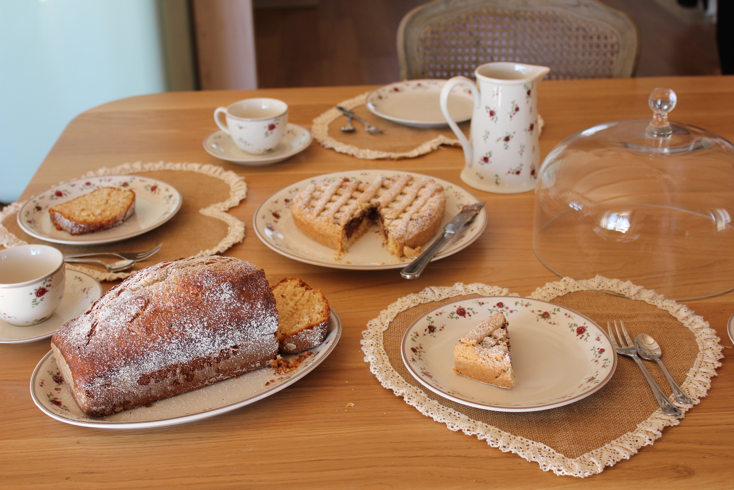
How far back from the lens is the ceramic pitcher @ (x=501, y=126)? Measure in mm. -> It's 1184 millimeters away.
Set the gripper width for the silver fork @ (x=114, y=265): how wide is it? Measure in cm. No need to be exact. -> About 2 centimeters across.
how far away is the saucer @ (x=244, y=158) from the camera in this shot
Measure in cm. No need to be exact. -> 131 centimeters, roughly.
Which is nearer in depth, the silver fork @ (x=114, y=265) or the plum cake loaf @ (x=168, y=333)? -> The plum cake loaf, by the look of it.
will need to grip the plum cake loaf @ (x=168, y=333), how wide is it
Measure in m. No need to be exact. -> It's about 0.12 meters across.
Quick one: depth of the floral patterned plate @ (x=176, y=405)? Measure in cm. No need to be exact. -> I'd say 83 centimeters.
